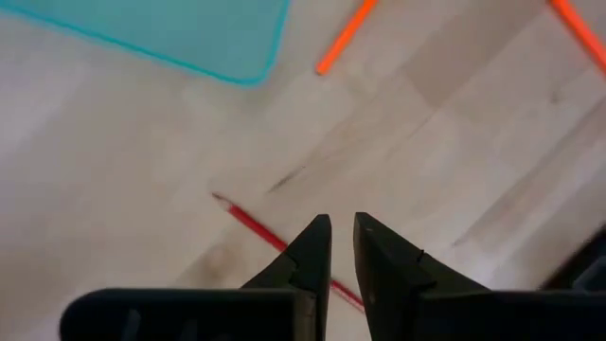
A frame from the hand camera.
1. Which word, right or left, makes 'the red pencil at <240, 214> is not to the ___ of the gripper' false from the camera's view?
left
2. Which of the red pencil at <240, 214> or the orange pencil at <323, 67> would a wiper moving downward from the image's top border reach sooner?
the orange pencil
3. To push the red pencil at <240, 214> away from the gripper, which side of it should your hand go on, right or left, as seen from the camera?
right
